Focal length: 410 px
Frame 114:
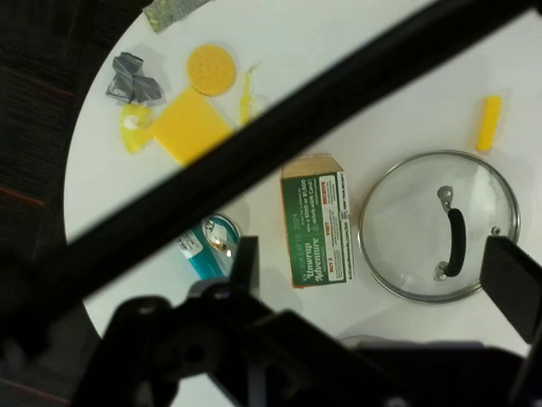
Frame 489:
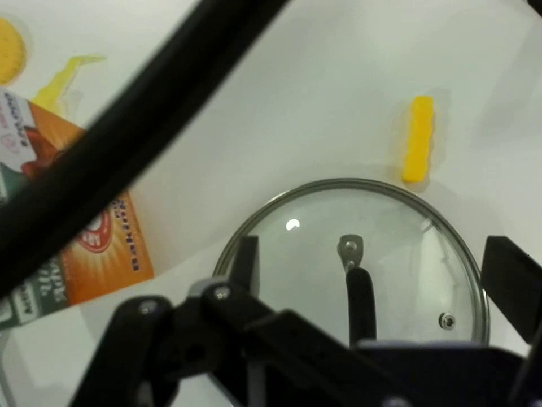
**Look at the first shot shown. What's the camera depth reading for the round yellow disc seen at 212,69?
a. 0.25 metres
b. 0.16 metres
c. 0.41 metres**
c

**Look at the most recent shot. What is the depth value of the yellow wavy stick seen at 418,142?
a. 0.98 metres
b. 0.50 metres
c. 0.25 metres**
c

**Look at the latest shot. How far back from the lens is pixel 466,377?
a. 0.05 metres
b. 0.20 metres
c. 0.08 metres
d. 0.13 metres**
c

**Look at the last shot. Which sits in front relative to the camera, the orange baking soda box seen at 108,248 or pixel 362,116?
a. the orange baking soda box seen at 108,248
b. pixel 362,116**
a

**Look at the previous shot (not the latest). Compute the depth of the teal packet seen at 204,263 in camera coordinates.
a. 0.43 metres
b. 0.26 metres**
a

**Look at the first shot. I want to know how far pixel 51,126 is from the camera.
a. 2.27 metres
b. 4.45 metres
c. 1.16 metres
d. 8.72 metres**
c

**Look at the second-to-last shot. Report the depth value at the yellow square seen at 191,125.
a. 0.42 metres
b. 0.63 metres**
a

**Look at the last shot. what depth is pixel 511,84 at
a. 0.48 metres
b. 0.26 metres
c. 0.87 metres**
b

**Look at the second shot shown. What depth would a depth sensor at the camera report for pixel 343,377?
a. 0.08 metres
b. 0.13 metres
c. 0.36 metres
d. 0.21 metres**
a

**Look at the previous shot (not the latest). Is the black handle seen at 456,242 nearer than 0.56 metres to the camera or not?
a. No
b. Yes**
b

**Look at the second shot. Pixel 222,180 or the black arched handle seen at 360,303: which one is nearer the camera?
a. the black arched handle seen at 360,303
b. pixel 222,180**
a

